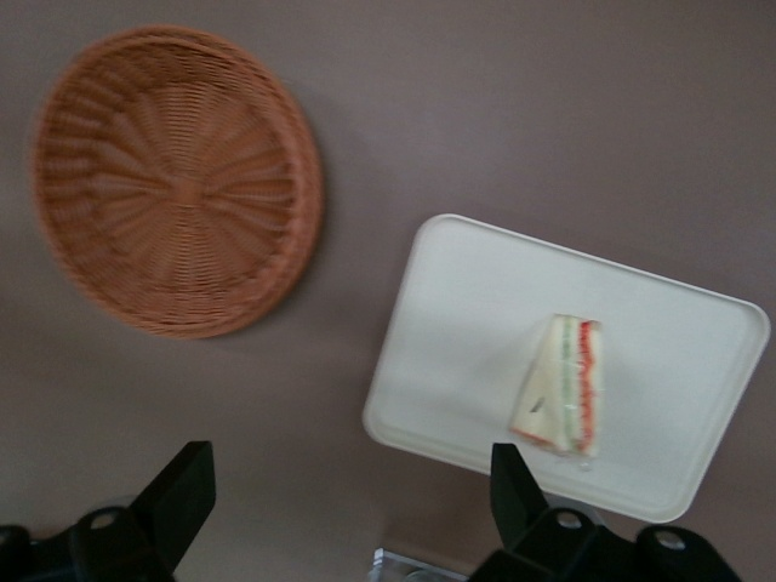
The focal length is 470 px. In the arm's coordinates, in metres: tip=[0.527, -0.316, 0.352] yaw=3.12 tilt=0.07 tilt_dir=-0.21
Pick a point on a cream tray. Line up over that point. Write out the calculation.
Cream tray: pixel (461, 329)
Going straight down, the gripper lands at: (401, 296)
Gap right in the picture ≈ 0.064 m
Gap up in the picture ≈ -0.036 m
Picture right, in the arm's axes = (cos(yaw), sin(yaw)) = (cos(3.12), sin(3.12)) = (-1.000, 0.022)
Picture up, in the arm's axes = (-sin(yaw), cos(yaw)) = (-0.022, -1.000)
Move = gap right × picture right + gap up × picture up = 0.064 × (-1.000, 0.022) + (-0.036) × (-0.022, -1.000) = (-0.063, 0.037) m
Target = tip + move = (0.527, -0.316) + (-0.063, 0.037) = (0.464, -0.279) m
Distance to move = √((-0.063)² + 0.037²) = 0.073 m
Lined up already (within 0.02 m)? 0.073 ≥ 0.02, so no
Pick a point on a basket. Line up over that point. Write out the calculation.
Basket: pixel (176, 178)
Going straight down, the gripper lands at: (401, 296)
Gap right in the picture ≈ -0.233 m
Gap up in the picture ≈ 0.128 m
Picture right, in the arm's axes = (cos(yaw), sin(yaw)) = (cos(3.12), sin(3.12)) = (-1.000, 0.022)
Picture up, in the arm's axes = (-sin(yaw), cos(yaw)) = (-0.022, -1.000)
Move = gap right × picture right + gap up × picture up = -0.233 × (-1.000, 0.022) + 0.128 × (-0.022, -1.000) = (0.230, -0.133) m
Target = tip + move = (0.527, -0.316) + (0.230, -0.133) = (0.757, -0.449) m
Distance to move = √(0.230² + (-0.133)²) = 0.266 m
Lined up already (within 0.02 m)? 0.266 ≥ 0.02, so no
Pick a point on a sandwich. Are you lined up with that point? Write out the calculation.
Sandwich: pixel (565, 384)
Going straight down, the gripper lands at: (401, 296)
Gap right in the picture ≈ 0.177 m
Gap up in the picture ≈ -0.097 m
Picture right, in the arm's axes = (cos(yaw), sin(yaw)) = (cos(3.12), sin(3.12)) = (-1.000, 0.022)
Picture up, in the arm's axes = (-sin(yaw), cos(yaw)) = (-0.022, -1.000)
Move = gap right × picture right + gap up × picture up = 0.177 × (-1.000, 0.022) + (-0.097) × (-0.022, -1.000) = (-0.175, 0.101) m
Target = tip + move = (0.527, -0.316) + (-0.175, 0.101) = (0.352, -0.215) m
Distance to move = √((-0.175)² + 0.101²) = 0.202 m
Lined up (within 0.02 m)? 0.202 ≥ 0.02, so no
